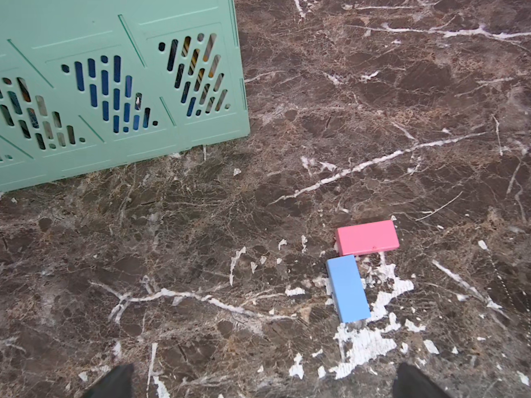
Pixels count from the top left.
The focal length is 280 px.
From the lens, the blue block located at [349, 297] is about 0.274 m away.
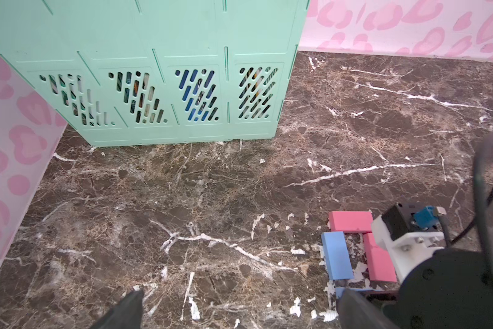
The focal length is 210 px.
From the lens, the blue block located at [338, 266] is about 0.282 m away.
